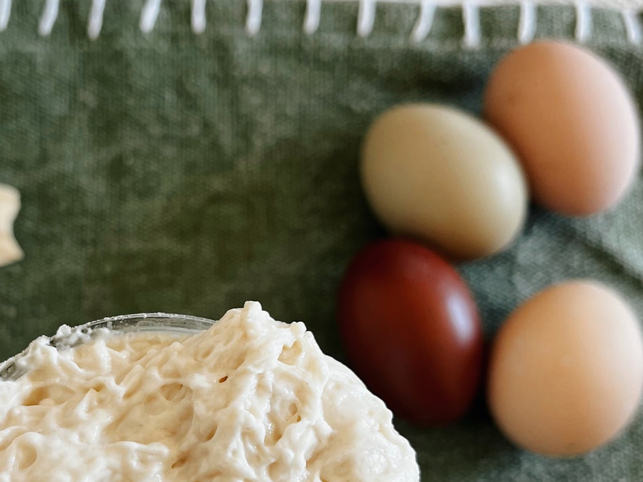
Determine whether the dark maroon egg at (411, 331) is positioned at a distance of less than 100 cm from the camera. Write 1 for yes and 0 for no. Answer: 1
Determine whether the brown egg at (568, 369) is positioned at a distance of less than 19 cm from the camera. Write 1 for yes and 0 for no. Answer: 0
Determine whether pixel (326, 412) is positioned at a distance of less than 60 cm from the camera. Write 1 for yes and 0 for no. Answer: 1
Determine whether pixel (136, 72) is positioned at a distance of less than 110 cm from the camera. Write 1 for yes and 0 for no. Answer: 1
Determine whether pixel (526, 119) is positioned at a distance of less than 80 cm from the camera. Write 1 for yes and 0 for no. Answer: 1
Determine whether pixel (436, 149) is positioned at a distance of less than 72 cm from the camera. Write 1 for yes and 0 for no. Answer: 1
